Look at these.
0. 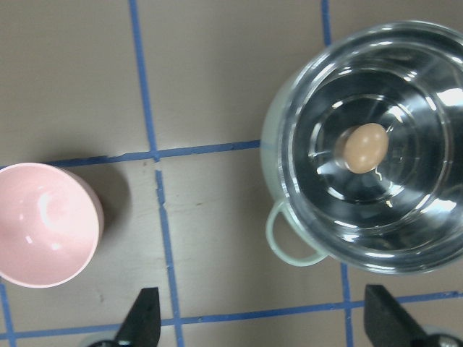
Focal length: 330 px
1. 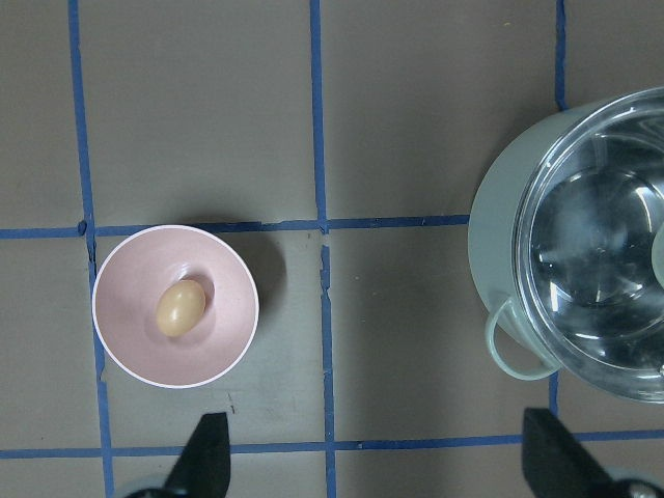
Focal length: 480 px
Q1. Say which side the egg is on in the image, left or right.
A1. left

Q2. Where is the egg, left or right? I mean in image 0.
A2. right

